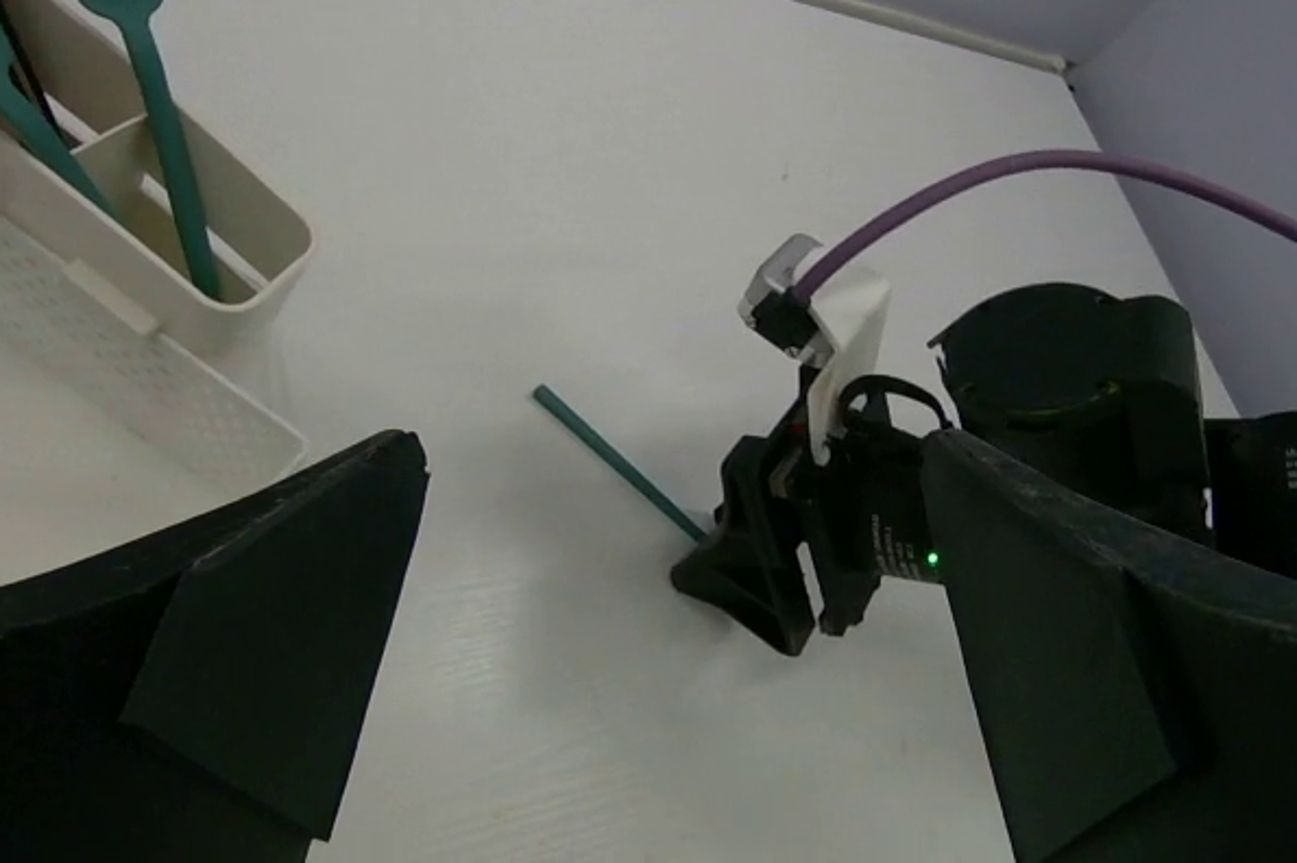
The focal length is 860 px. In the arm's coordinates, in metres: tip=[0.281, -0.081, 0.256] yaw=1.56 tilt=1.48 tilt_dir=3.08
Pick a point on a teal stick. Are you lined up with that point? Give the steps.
Teal stick: at (546, 395)
Spot straight below the gripper: (392, 701)
Offset right in the image ≈ 0.044 m
Offset up in the image ≈ 0.146 m
Image right, in the arm's axes = (cos(yaw), sin(yaw)) = (cos(1.56), sin(1.56)) = (0.011, 1.000)
Image up, in the arm's axes = (-sin(yaw), cos(yaw)) = (-1.000, 0.011)
Move = offset right × image right + offset up × image up = 0.044 × (0.011, 1.000) + 0.146 × (-1.000, 0.011) = (-0.146, 0.046) m
Goal = tip + move = (0.281, -0.081) + (-0.146, 0.046) = (0.135, -0.035) m
Length of the move = √((-0.146)² + 0.046²) = 0.153 m
Lined up (within 0.02 m)? 0.153 ≥ 0.02, so no
